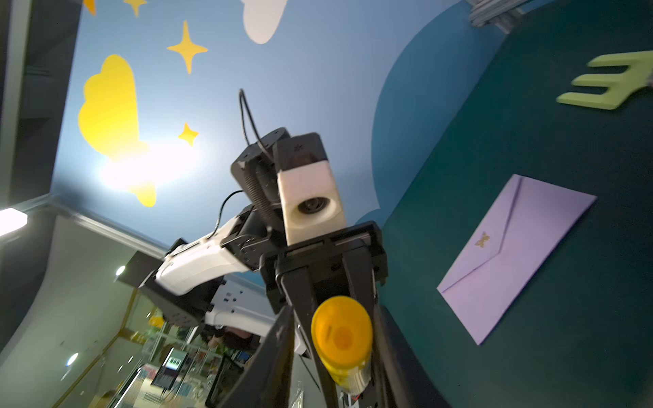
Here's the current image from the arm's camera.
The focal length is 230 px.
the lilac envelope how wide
10.0 centimetres
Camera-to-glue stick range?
9.1 centimetres
